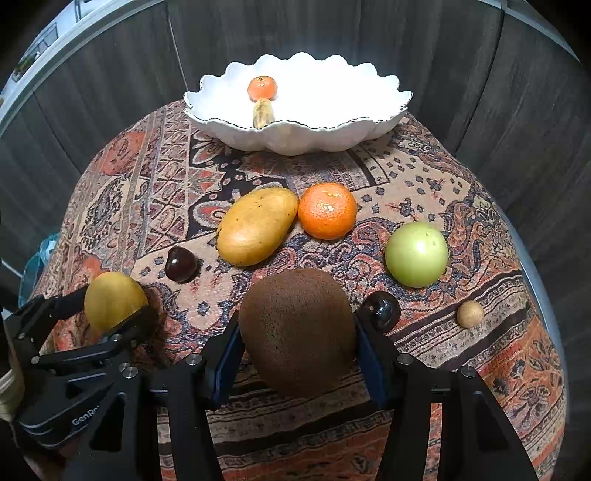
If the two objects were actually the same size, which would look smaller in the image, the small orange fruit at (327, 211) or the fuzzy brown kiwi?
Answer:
The small orange fruit
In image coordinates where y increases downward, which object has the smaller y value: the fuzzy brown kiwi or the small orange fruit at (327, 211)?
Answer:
The small orange fruit
